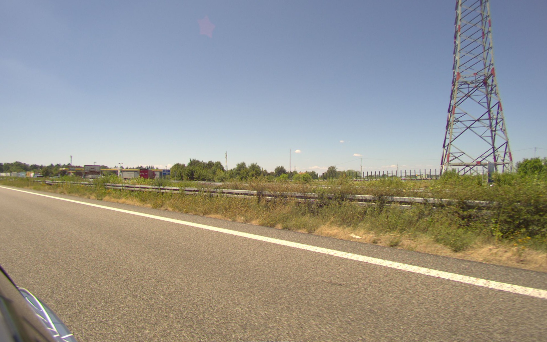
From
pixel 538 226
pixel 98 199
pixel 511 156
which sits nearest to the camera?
pixel 538 226

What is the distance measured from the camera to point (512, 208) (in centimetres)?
556

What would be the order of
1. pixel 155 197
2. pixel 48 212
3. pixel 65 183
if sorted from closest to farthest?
1. pixel 48 212
2. pixel 155 197
3. pixel 65 183

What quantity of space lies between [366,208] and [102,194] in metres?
15.9

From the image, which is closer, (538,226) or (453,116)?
(538,226)

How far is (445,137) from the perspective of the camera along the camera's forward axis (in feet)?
176

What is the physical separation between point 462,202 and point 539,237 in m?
1.73

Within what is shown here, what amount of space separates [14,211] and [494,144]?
65.7m

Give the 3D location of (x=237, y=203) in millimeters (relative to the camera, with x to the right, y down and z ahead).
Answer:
(-1164, 1202, 10472)

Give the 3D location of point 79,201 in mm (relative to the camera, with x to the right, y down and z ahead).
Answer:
(-10369, 1694, 15495)

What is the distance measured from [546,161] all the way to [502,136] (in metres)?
17.8

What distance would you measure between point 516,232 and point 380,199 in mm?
2700

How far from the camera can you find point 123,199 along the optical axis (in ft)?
52.0

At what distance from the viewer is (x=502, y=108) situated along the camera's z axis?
4583 cm

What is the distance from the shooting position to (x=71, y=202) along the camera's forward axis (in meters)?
15.4

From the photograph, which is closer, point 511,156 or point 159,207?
point 159,207

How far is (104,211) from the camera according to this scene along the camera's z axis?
1118cm

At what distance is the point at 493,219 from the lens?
6.03 metres

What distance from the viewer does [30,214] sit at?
10.8 meters

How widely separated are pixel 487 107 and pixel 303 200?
59.2m

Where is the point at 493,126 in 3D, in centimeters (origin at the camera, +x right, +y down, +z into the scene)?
(3627, -683, 4591)

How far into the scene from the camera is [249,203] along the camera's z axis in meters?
10.4

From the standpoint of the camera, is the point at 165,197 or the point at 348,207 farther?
the point at 165,197
